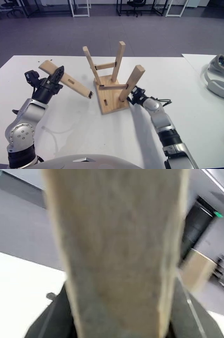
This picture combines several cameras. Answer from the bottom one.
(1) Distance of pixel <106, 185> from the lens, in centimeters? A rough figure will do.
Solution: 4 centimeters
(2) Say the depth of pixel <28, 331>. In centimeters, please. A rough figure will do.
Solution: 6 centimeters
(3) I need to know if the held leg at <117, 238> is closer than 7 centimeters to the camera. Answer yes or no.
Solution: Yes
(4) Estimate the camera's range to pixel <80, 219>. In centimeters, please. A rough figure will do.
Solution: 5 centimeters
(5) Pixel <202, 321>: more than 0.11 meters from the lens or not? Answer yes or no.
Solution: No
